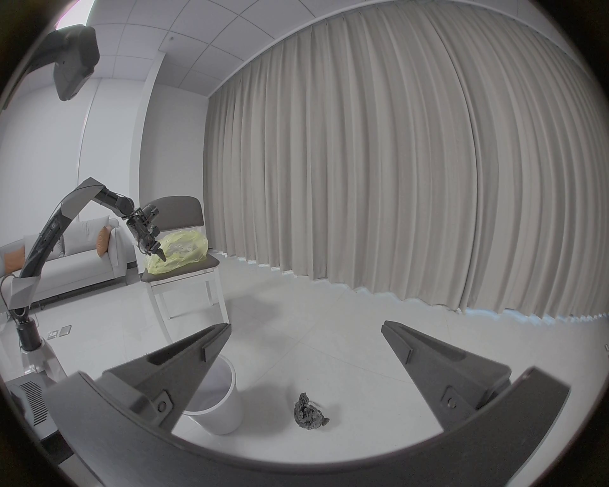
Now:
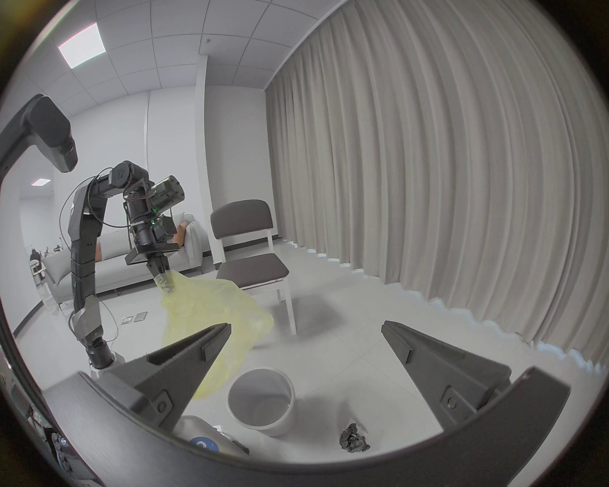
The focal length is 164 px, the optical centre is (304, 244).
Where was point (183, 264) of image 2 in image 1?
[106, 272]
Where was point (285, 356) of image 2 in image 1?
[222, 352]
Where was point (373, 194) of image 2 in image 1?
[299, 200]
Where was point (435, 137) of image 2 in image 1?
[353, 150]
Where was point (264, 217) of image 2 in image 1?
[196, 213]
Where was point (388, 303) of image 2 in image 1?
[317, 295]
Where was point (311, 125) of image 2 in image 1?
[248, 136]
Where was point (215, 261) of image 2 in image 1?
[140, 271]
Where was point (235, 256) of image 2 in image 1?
hidden
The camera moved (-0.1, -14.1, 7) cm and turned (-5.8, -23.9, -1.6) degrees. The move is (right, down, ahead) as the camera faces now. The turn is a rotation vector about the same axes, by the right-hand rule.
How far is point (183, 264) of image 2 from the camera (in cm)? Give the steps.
In image 1: (106, 272)
Lens distortion: too large to triangulate
Estimated depth ≈ 172.0 cm
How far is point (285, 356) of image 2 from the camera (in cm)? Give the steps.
In image 1: (222, 352)
Lens distortion: too large to triangulate
Estimated depth ≈ 78.6 cm
